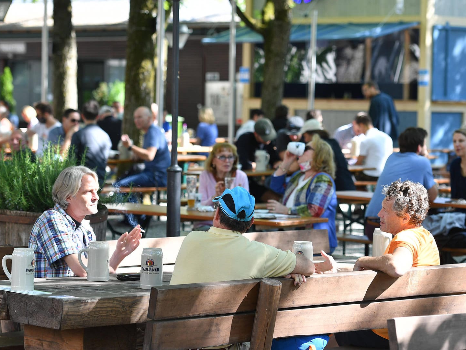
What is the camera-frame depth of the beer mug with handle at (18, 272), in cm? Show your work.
Opposite edges: (18, 247), (18, 291)
True size across the view ~ 18.8 cm
Apparent size = 291 - 247 = 44 px
Focal length ~ 1640 px
Distance from the camera = focal length * true size / apparent size = 1640 * 18.8 / 44 = 700.7 cm
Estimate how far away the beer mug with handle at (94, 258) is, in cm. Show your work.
Opposite edges: (94, 240), (94, 281)
True size across the view ~ 19.5 cm
Apparent size = 281 - 240 = 41 px
Distance from the camera = focal length * true size / apparent size = 1640 * 19.5 / 41 = 780.0 cm
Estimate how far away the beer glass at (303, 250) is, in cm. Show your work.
Opposite edges: (292, 250), (313, 250)
True size across the view ~ 10.4 cm
Apparent size = 313 - 292 = 21 px
Distance from the camera = focal length * true size / apparent size = 1640 * 10.4 / 21 = 812.2 cm
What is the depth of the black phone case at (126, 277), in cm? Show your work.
Opposite edges: (116, 277), (140, 276)
True size across the view ~ 11.9 cm
Apparent size = sqrt((140 - 116)**2 + (277 - 276)**2) = 24 px
Distance from the camera = focal length * true size / apparent size = 1640 * 11.9 / 24 = 813.2 cm
